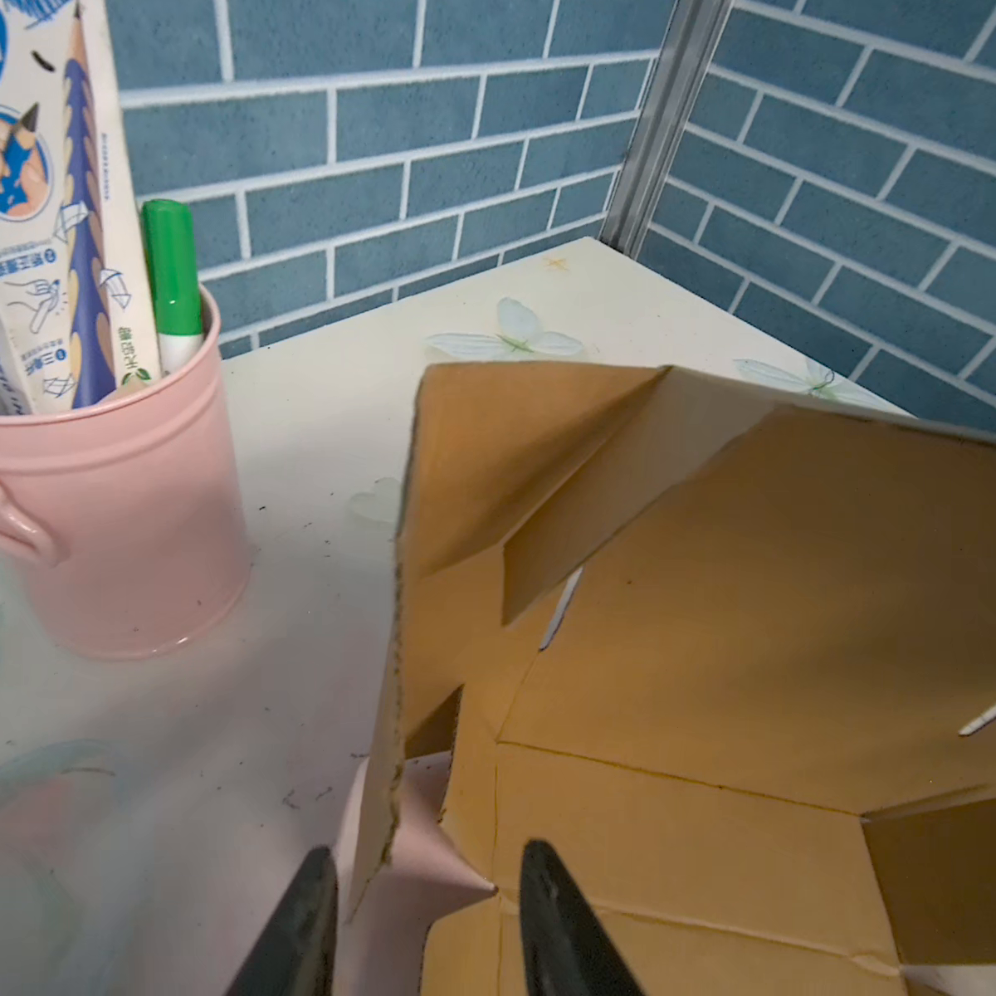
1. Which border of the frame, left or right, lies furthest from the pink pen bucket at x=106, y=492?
right
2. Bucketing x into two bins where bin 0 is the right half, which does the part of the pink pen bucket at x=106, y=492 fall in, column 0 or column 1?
column 1
